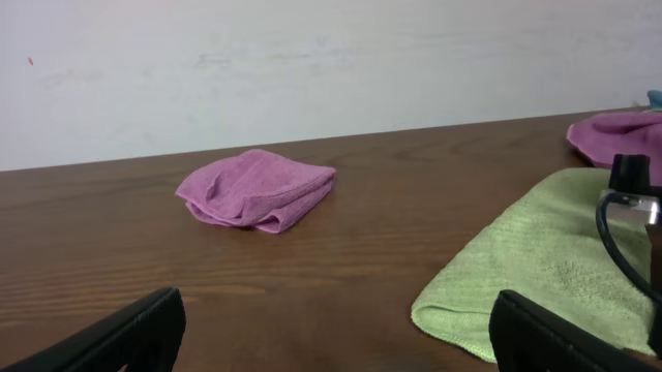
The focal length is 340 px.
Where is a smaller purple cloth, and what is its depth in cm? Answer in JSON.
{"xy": [231, 189], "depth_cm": 44.2}
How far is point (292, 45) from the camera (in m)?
0.583
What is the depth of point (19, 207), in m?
0.485
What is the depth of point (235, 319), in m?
0.297
